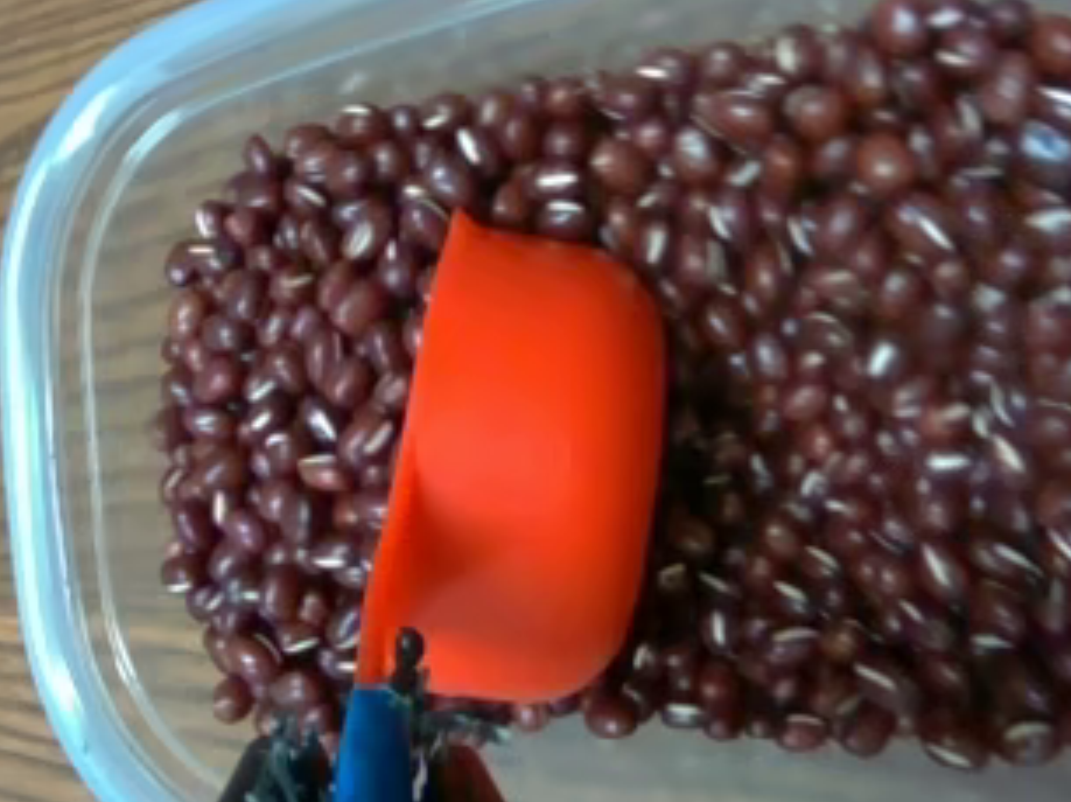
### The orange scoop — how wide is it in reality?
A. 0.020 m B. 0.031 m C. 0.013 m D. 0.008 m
B

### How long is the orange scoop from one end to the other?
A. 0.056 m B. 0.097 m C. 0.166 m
A

